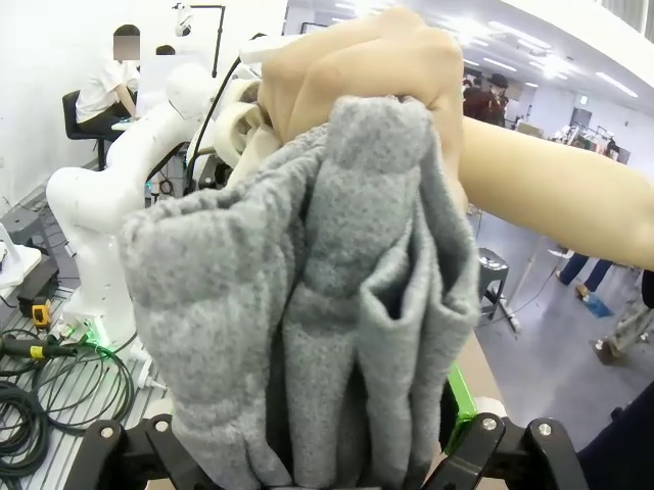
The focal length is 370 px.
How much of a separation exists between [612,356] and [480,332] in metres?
1.212

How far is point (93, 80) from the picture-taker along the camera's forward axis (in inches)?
79.31

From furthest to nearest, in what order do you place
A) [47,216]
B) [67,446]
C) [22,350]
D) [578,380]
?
[47,216]
[578,380]
[22,350]
[67,446]

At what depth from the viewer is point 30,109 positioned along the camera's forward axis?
6.688 feet

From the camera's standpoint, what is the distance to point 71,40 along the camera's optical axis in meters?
2.173

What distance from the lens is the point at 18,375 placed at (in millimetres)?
561

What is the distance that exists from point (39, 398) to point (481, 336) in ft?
7.581

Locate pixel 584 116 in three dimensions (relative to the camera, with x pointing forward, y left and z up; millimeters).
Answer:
(4886, -4331, 2317)

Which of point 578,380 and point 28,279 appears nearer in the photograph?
point 28,279

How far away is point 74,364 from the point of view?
658 millimetres

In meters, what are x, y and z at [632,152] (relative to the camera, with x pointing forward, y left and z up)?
(4.499, -5.080, 1.694)

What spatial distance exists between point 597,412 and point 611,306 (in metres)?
1.645

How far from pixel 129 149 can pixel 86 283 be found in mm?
297

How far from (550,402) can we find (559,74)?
216.22 inches

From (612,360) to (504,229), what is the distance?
216.0 centimetres

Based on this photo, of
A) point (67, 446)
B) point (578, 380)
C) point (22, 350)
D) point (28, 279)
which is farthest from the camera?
point (578, 380)

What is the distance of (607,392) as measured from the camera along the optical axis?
1818mm

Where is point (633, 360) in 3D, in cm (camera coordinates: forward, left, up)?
(212.5, -242.5, -84.8)

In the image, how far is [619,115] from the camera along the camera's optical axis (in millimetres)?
4516

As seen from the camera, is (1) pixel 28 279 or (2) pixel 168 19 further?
(2) pixel 168 19

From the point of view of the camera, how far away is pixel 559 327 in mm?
2416

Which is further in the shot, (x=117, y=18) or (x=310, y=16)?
(x=310, y=16)

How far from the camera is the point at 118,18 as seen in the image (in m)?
2.629
